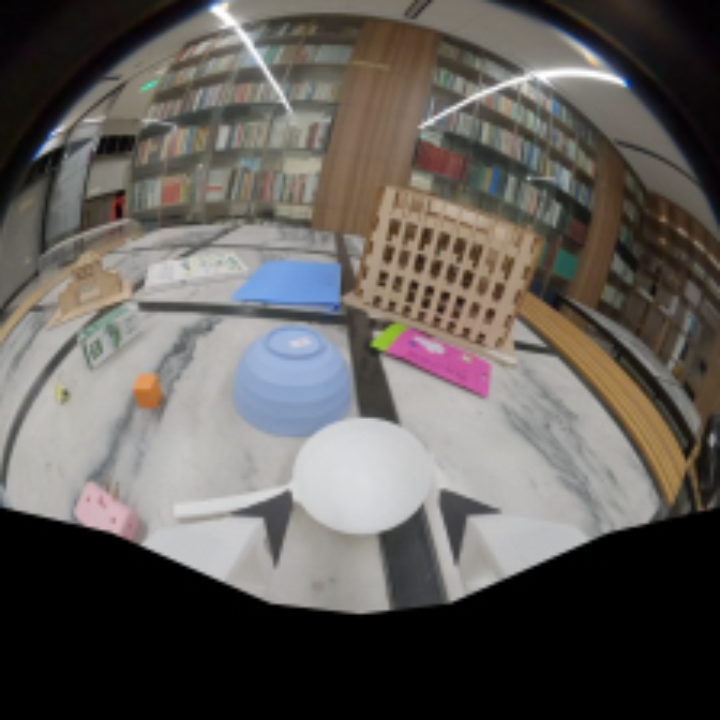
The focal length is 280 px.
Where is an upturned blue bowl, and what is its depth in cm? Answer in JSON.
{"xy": [297, 380], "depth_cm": 27.1}
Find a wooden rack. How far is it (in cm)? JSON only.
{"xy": [445, 268], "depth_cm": 49.9}
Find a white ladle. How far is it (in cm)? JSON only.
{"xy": [358, 474], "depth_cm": 22.7}
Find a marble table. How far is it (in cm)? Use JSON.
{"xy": [531, 435], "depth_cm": 34.5}
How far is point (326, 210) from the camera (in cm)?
197.5
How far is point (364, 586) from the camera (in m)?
0.16
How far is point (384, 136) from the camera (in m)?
1.67
